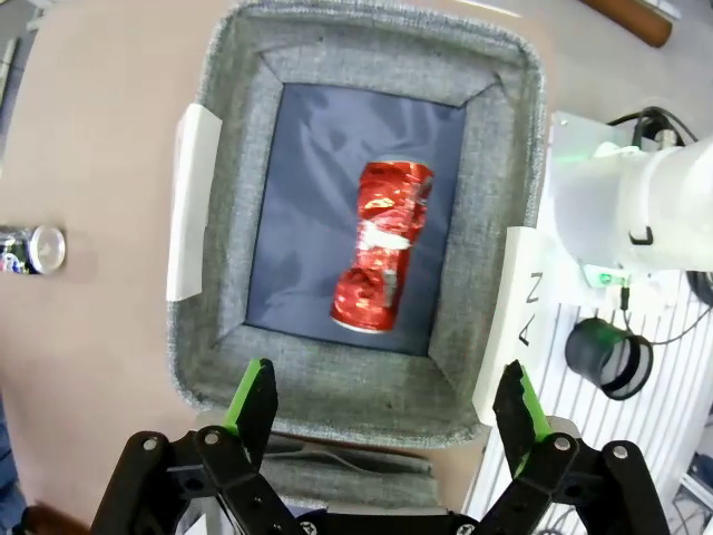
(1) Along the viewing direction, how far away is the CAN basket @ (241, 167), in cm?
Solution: Around 30.9 centimetres.
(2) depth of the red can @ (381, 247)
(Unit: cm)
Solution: I'd estimate 29.7 centimetres.
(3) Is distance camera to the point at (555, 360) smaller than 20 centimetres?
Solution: no
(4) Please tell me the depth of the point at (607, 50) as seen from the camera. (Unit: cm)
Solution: 73.7 centimetres.
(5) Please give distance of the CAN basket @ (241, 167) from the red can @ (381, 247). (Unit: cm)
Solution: About 13.0 centimetres, straight-line.
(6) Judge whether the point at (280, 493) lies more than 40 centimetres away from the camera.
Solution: no
